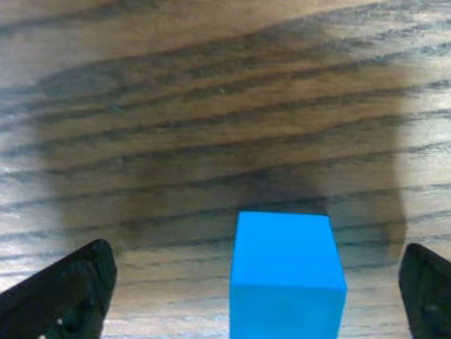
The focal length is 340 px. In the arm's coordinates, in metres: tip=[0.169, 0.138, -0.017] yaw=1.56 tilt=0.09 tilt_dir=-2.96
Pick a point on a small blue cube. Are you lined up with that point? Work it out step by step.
Small blue cube: at (288, 285)
Going straight down, the gripper lands at: (256, 260)
Offset right in the picture ≈ 0.007 m
Offset up in the picture ≈ 0.013 m (measured parallel to the ground, though from here the point appears below the landing spot)
Picture right, in the arm's axes = (cos(yaw), sin(yaw)) = (cos(1.56), sin(1.56)) = (0.011, 1.000)
Picture up, in the arm's axes = (-sin(yaw), cos(yaw)) = (-1.000, 0.011)
Move = offset right * picture right + offset up * picture up = 0.007 * (0.011, 1.000) + 0.013 * (-1.000, 0.011) = (-0.013, 0.007) m
Goal = tip + move = (0.169, 0.138) + (-0.013, 0.007) = (0.156, 0.145) m
Distance to move = sqrt((-0.013)^2 + 0.007^2) = 0.015 m
Lined up (within 0.02 m)? 0.015 < 0.02, so yes
